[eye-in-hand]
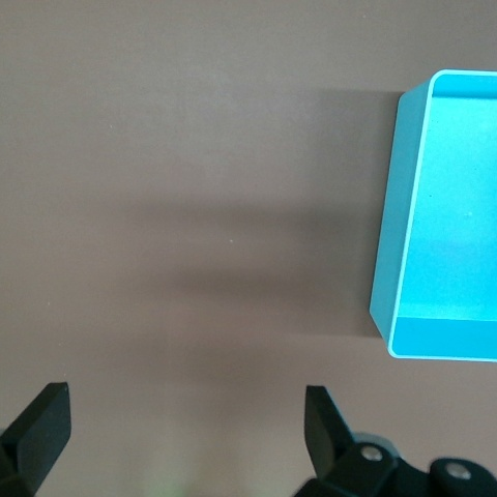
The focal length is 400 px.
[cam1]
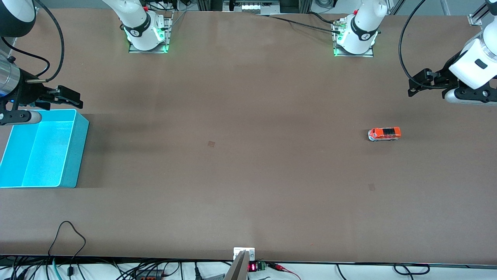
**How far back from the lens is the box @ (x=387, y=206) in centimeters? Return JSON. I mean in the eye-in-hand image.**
{"value_cm": 52}

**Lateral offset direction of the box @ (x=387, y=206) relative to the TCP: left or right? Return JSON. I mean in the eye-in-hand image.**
{"value": "right"}

